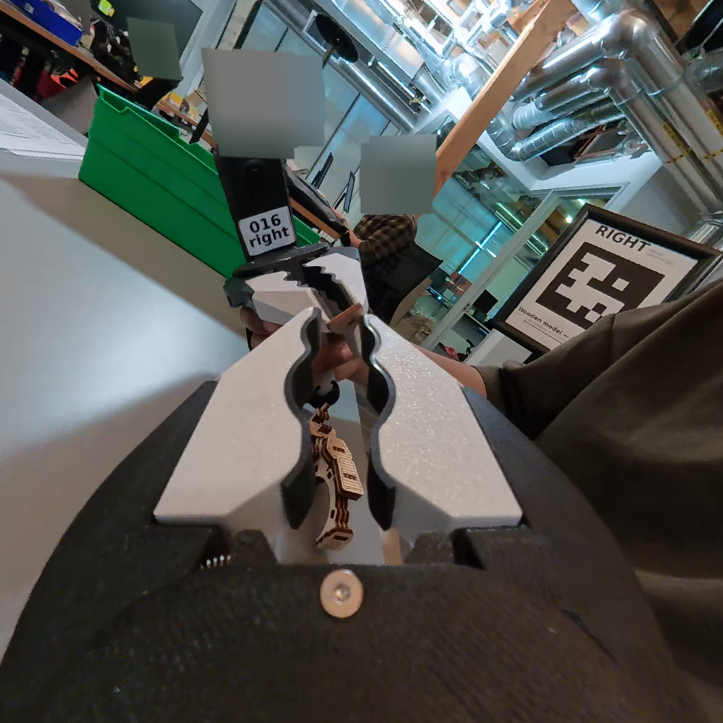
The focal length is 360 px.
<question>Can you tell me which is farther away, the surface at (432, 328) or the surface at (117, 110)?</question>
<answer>the surface at (432, 328)</answer>
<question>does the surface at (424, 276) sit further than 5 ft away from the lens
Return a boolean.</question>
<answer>true</answer>
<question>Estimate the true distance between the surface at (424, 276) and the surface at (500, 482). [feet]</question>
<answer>7.6 ft</answer>
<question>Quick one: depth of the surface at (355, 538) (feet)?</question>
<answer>0.8 ft</answer>
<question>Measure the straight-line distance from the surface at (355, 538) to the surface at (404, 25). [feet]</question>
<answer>16.5 ft</answer>
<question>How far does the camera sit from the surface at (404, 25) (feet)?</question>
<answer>12.0 ft</answer>
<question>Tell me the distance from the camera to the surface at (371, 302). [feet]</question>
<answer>7.1 ft</answer>
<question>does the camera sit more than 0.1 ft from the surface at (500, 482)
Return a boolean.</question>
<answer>true</answer>
